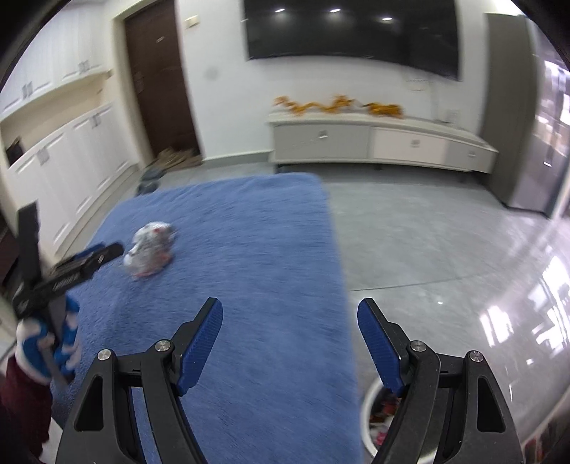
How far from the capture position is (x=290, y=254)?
0.32 meters

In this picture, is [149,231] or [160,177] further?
[160,177]

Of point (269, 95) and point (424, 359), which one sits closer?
point (424, 359)

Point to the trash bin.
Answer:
(370, 417)

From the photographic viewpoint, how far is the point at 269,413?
170 mm

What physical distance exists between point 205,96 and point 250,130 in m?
0.45

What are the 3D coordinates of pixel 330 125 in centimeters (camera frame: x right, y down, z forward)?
(24.0, -70.3, 116.5)

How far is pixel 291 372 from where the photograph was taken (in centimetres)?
20.2

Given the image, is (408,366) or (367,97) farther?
(367,97)

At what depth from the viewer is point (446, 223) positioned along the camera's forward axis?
1.03 meters

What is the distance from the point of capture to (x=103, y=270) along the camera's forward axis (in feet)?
1.06

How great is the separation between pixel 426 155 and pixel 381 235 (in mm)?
813

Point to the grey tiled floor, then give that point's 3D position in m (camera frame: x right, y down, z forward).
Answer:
[445,242], at (0.803, -0.003, 0.930)

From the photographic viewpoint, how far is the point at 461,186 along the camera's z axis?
1.32 metres

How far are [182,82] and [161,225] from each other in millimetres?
2169

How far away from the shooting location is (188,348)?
7.3 cm

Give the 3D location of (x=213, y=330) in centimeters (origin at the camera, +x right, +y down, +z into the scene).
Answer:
(-3.8, 4.4, 9.9)

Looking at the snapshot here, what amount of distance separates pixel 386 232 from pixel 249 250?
0.86 metres

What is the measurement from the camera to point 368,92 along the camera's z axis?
3.967 feet
